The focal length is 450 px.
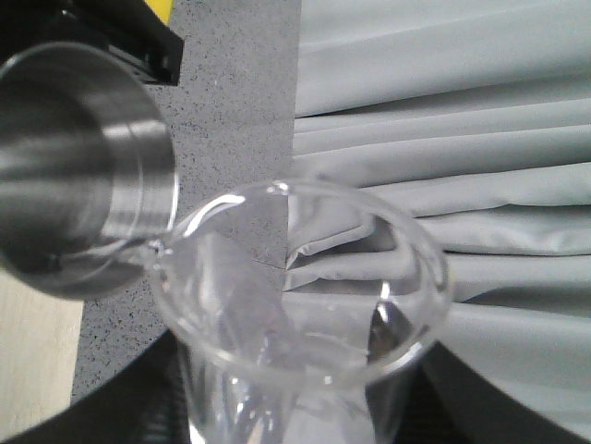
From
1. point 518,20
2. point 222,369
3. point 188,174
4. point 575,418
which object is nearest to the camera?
point 222,369

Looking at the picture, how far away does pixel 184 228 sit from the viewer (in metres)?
0.123

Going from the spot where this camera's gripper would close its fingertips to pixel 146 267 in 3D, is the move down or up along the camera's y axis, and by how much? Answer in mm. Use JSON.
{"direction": "up", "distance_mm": 19}

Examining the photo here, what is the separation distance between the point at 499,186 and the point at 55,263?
463 millimetres

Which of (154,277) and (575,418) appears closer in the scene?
(154,277)

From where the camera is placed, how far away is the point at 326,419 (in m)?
0.084

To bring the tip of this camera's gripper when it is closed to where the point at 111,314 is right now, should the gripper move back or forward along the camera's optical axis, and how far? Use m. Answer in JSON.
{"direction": "forward", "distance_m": 0.177}

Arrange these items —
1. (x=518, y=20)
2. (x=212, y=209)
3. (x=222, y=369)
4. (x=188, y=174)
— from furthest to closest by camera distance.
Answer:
(x=518, y=20)
(x=188, y=174)
(x=212, y=209)
(x=222, y=369)

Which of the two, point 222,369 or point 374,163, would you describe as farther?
point 374,163

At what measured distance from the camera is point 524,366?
0.467 meters

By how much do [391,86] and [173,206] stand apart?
0.509 meters

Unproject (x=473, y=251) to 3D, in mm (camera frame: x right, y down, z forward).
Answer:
(184, 41, 479)

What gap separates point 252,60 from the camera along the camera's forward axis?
1.608 feet

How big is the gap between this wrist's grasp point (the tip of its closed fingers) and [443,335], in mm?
408

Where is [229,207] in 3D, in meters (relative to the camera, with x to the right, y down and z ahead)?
(-0.031, -0.002, 0.204)

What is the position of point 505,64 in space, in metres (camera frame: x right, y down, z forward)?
(0.237, -0.169, 0.523)

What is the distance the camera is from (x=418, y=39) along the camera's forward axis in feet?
1.841

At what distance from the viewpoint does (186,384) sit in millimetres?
89

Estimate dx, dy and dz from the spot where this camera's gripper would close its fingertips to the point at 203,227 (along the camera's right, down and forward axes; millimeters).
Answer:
(-26, -28, 3)

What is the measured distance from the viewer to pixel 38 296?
0.740 ft

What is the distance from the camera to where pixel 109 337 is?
0.293m

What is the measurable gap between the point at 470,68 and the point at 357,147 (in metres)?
0.158

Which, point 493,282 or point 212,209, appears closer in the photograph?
point 212,209

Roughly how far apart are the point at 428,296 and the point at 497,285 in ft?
0.381

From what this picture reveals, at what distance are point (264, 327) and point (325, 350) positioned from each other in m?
0.015

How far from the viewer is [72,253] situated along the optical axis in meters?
0.100

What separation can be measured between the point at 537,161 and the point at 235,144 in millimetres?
320
